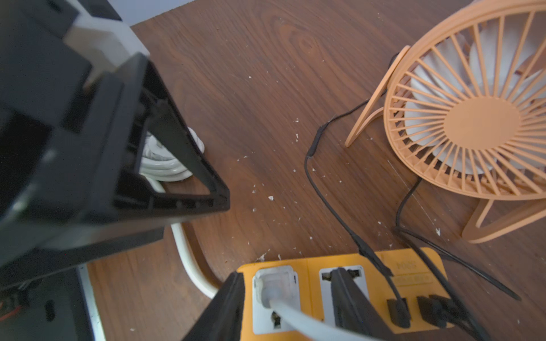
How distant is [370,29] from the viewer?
284 millimetres

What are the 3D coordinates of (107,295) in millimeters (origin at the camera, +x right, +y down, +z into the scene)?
(-149, 101, 166)

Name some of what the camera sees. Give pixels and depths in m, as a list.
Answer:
- white plug [275, 285]: 0.123 m
- orange-yellow power strip [366, 264]: 0.140 m

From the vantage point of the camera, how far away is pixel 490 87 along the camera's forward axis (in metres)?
0.115

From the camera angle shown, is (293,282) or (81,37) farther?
(293,282)

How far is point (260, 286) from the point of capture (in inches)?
5.06

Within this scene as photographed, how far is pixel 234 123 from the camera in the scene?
0.753ft

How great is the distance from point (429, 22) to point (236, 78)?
300mm

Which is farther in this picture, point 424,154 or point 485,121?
point 424,154

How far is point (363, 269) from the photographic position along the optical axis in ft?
0.456

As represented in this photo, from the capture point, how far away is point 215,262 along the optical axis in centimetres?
17.3

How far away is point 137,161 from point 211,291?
0.397 feet

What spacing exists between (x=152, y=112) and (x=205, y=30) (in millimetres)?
276

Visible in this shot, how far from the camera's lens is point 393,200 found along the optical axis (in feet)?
0.622

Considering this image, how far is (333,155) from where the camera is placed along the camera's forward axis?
0.210 metres

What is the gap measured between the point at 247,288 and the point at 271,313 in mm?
22

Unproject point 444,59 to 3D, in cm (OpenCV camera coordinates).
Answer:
(10.5, -6.6, 12.0)

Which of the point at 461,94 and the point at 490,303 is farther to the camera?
the point at 490,303
